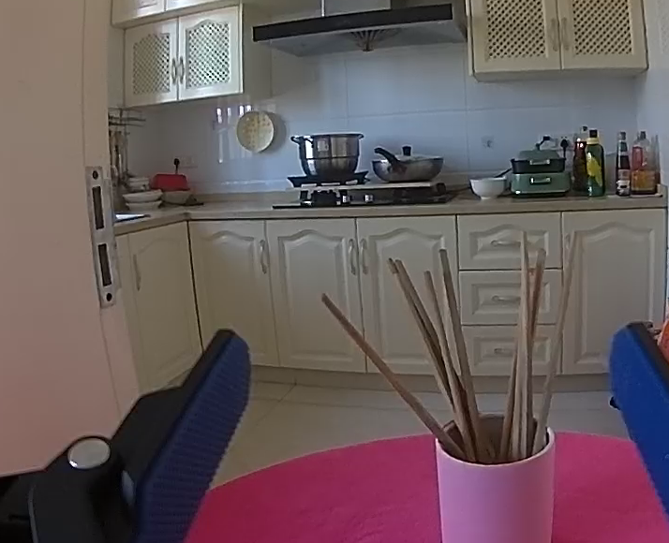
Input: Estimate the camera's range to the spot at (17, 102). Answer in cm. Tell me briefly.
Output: Estimated at 42 centimetres.
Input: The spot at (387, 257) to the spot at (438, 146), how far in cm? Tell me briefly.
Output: About 64 centimetres apart.
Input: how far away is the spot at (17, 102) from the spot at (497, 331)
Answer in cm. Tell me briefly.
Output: I'd say 200 centimetres.
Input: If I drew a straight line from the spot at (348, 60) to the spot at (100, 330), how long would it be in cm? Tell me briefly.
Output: It comes to 231 centimetres.
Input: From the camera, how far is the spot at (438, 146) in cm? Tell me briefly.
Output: Approximately 253 centimetres.
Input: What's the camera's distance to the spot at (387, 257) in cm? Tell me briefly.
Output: The depth is 225 centimetres.
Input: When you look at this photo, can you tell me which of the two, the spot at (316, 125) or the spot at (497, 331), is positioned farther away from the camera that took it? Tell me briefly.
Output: The spot at (316, 125) is more distant.
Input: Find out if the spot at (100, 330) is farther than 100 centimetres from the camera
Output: nope
